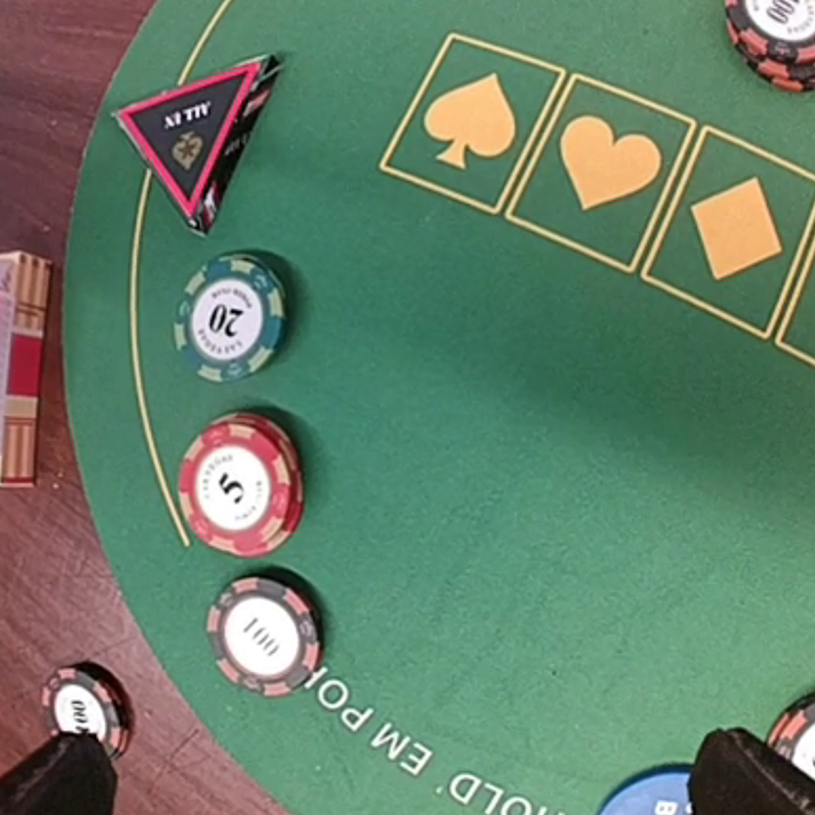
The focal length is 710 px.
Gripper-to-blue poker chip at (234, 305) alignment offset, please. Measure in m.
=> Left: 0.053 metres, up: 0.027 metres.
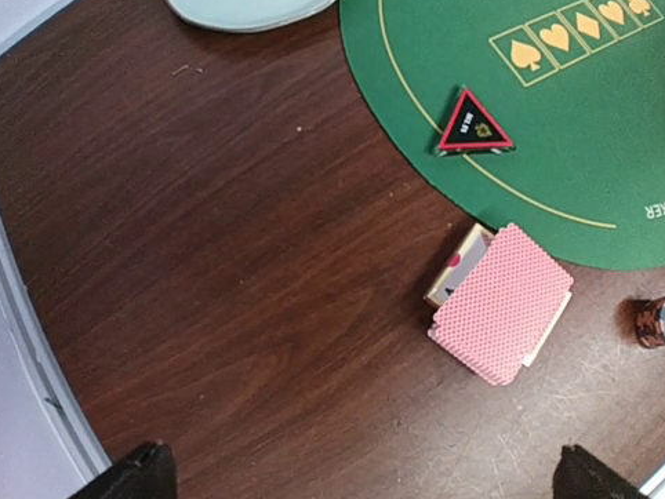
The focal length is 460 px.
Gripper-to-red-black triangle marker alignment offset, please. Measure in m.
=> Right: 0.087 metres, up: 0.019 metres.
